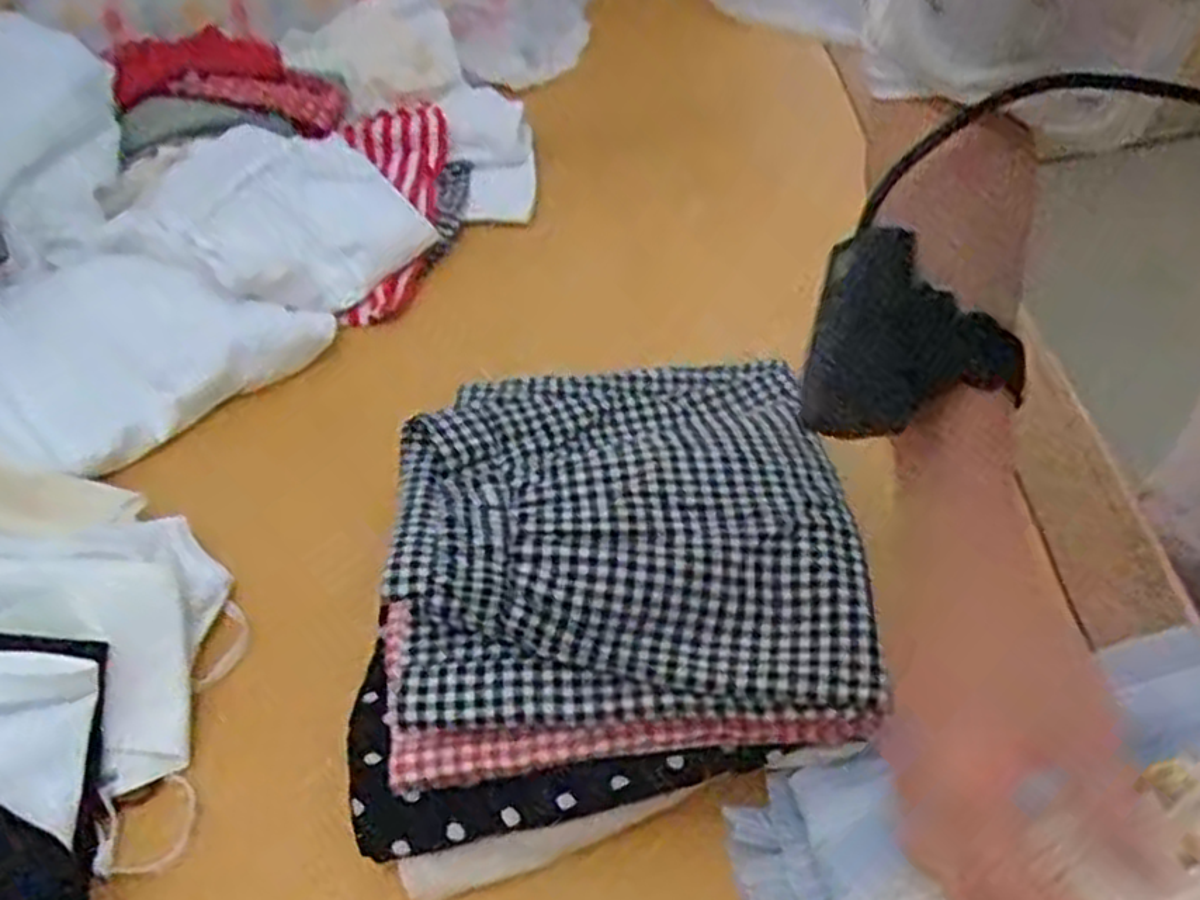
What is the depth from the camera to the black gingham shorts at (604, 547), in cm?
50.1
